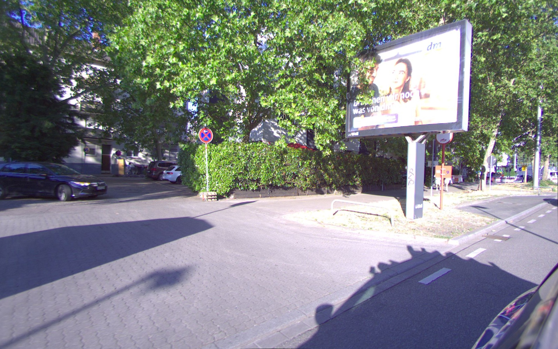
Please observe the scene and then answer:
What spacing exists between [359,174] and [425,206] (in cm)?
748

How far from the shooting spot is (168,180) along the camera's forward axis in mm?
21176

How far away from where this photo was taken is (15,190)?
1111 cm

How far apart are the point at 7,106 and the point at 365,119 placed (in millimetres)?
18982

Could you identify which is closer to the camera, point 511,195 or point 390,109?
point 390,109

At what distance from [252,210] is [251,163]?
3318mm

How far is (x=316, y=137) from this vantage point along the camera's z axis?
9720 mm

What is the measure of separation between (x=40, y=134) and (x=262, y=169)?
15.1m

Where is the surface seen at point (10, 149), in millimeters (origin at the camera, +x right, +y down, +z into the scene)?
(-14518, -1132, 15832)

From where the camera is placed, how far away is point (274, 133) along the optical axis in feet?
75.6

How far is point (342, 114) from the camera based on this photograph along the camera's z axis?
477 inches

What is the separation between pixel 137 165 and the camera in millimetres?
35520

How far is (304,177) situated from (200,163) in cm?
514

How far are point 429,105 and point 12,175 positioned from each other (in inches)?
581

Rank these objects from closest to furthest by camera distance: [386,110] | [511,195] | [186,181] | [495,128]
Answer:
[386,110] → [186,181] → [511,195] → [495,128]

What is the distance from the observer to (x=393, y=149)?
1468 cm

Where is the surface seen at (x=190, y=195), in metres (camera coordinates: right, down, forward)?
(-4.03, 1.09, 13.76)

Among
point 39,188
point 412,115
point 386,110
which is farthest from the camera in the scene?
point 39,188

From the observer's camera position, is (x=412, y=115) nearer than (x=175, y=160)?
Yes

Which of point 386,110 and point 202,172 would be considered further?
point 202,172

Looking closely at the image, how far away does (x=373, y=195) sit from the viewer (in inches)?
636

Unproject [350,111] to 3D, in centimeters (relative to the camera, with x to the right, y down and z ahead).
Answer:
(271, -204, 1032)

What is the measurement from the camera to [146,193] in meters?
14.4
